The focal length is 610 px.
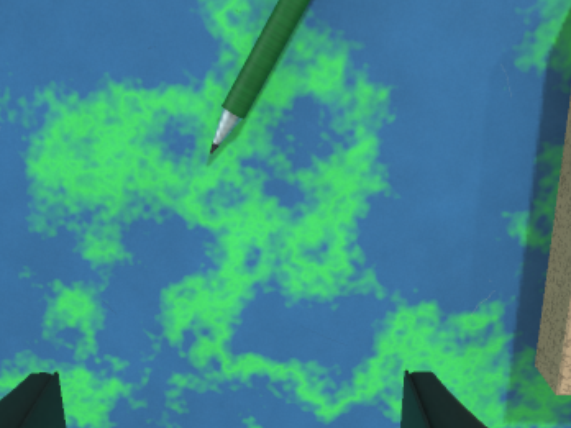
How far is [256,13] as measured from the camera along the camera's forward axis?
188 mm

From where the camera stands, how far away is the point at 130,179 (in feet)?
0.668

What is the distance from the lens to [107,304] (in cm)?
21.6

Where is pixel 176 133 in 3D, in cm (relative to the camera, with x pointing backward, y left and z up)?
(-19.9, 3.6, 2.6)

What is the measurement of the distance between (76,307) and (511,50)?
170mm

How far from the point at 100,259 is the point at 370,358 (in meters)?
0.103

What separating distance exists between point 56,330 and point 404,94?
149mm

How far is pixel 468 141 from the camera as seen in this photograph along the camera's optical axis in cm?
19.7

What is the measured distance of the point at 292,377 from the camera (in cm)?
22.2

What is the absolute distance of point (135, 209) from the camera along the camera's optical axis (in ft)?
0.677

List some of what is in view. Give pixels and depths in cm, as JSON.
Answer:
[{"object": "pen", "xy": [281, 25], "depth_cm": 18.1}]

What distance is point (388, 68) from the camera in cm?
19.1

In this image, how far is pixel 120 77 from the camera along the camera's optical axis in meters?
0.195

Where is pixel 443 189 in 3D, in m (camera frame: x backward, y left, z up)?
(-0.201, -0.052, 0.008)
